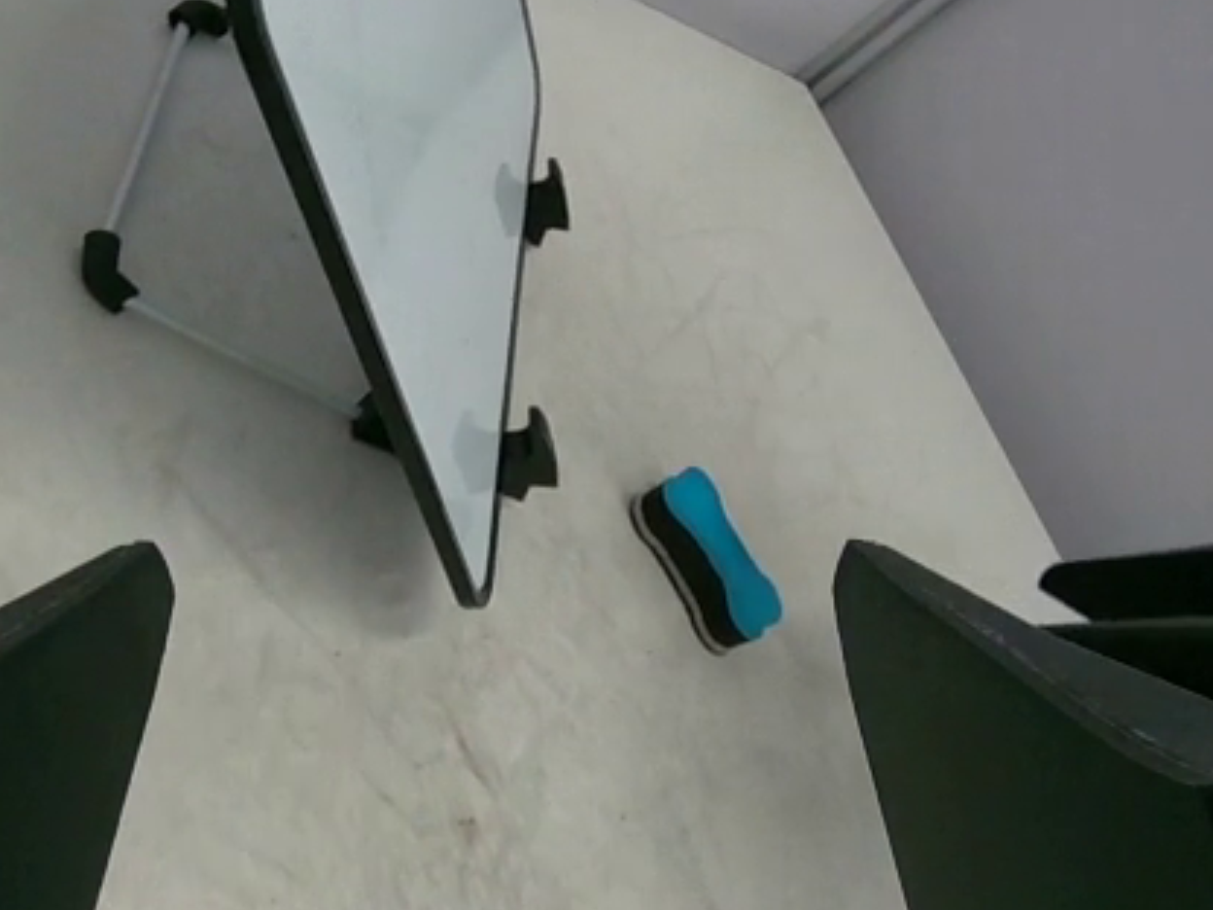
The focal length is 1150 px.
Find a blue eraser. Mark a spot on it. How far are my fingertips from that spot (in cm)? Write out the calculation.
Where the fingertips would meet: at (497, 570), depth ~ 14.9 cm
Blue eraser: at (733, 608), depth ~ 44.3 cm
Forward = object depth - fingertip depth = 44.3 - 14.9 = 29.4 cm
Right of the fingertips ~ 8.8 cm
Down from the fingertips ~ 4.9 cm
Straight-line distance = sqrt(forward**2 + right**2 + down**2) = sqrt(29.4**2 + 8.8**2 + 4.9**2) = 31.1 cm
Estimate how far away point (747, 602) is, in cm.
44.9
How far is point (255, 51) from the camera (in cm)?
20.5
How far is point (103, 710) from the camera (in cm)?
12.7
